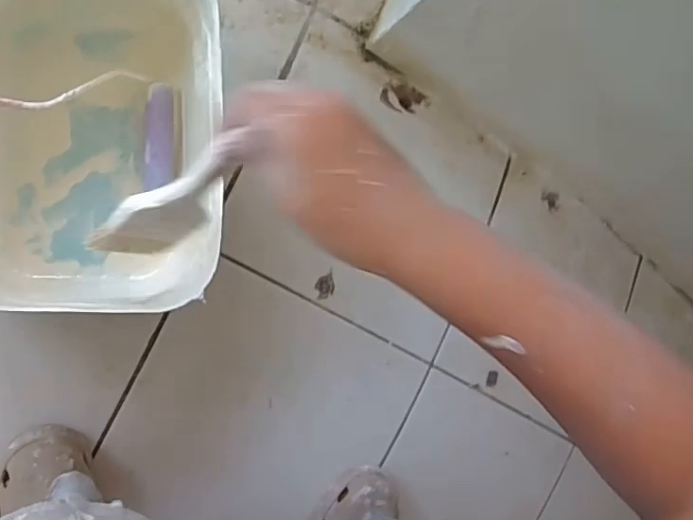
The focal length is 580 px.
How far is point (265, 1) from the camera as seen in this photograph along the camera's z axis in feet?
1.983

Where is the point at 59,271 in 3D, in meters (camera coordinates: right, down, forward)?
(-0.280, 0.012, 0.523)

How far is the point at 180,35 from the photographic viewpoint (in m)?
0.520

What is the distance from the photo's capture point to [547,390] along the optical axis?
0.278 meters

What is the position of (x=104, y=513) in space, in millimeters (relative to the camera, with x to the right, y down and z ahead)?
(-91, 106, 206)

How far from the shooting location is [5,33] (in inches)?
18.35

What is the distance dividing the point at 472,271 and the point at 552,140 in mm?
533

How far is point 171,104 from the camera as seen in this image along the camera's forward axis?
1.754 feet

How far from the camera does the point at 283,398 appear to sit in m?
0.611

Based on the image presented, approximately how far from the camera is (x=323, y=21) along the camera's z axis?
0.631 meters

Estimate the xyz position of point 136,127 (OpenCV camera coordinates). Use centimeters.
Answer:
(-20.7, -13.5, 54.6)

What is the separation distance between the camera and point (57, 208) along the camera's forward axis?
1.678ft

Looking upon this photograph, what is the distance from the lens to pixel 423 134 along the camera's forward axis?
0.674 m
